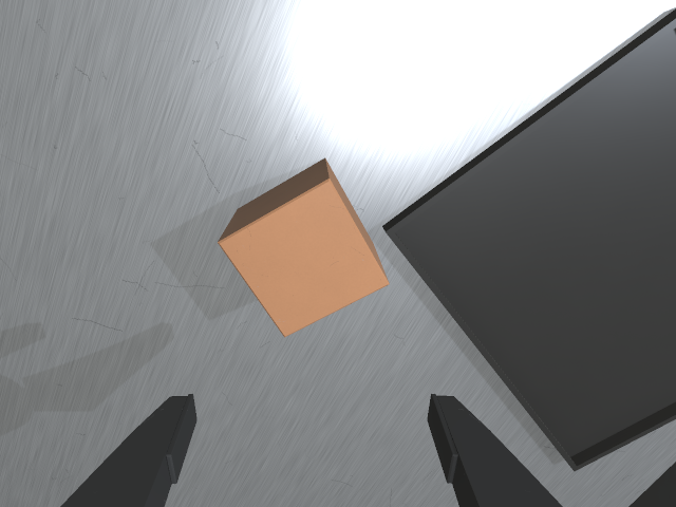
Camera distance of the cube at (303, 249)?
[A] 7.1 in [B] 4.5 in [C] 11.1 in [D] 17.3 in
[A]
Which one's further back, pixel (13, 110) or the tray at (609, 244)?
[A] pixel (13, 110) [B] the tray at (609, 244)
[B]
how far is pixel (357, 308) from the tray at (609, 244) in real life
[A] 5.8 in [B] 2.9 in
[A]
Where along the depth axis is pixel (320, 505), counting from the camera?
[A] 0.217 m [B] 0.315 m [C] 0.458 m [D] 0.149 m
[B]
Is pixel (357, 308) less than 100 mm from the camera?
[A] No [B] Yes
[A]
